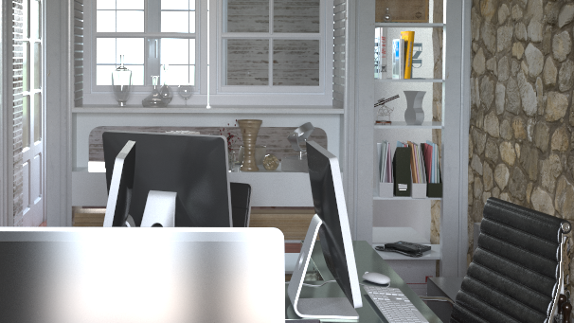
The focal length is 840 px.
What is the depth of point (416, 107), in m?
4.70
